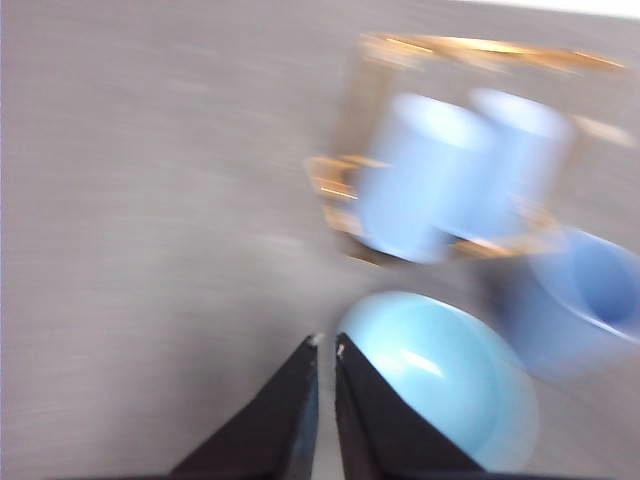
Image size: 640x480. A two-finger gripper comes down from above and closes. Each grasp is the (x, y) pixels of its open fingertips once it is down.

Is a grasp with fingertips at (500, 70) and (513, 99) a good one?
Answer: Yes

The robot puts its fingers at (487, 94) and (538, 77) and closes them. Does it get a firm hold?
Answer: No

